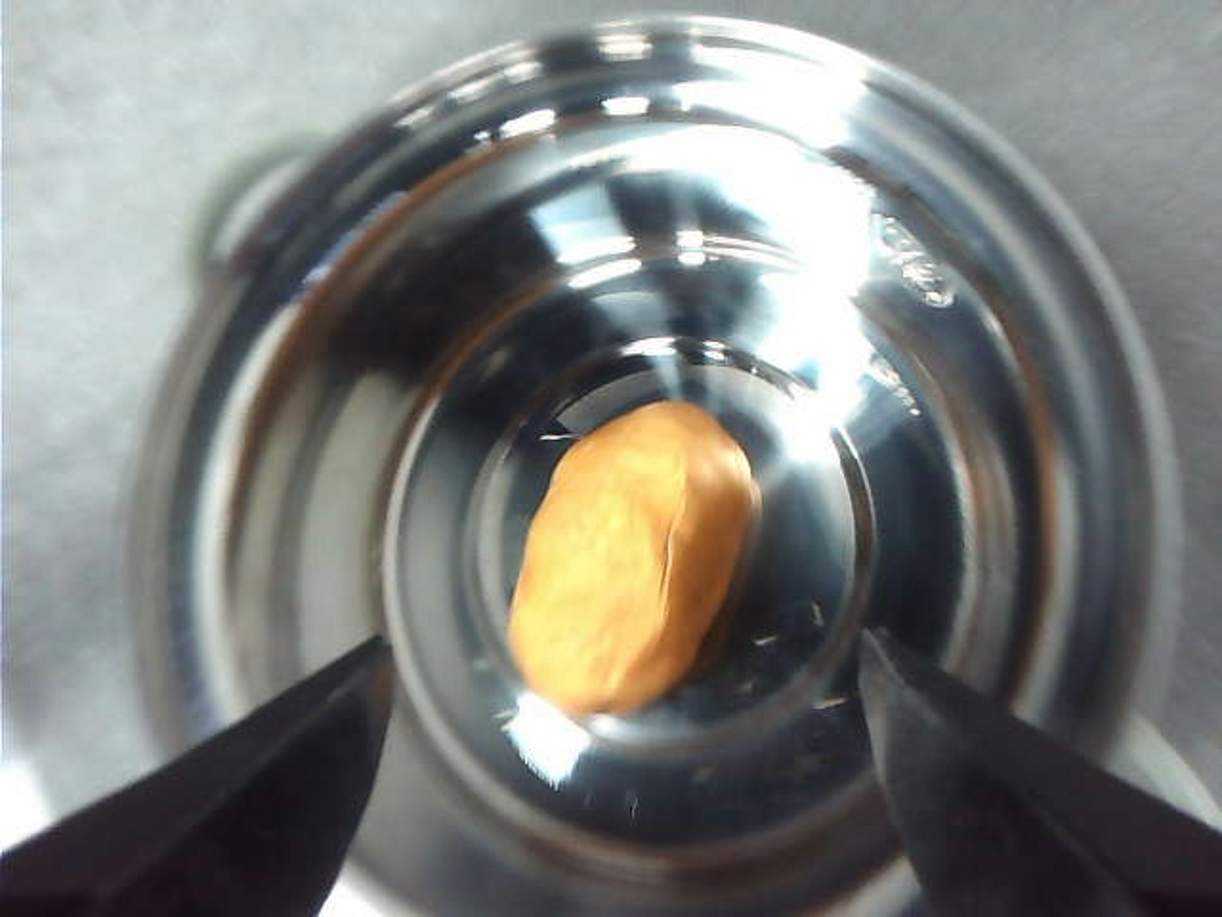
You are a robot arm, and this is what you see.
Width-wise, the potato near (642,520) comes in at 56 millimeters.
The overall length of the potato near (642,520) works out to 86 millimeters.
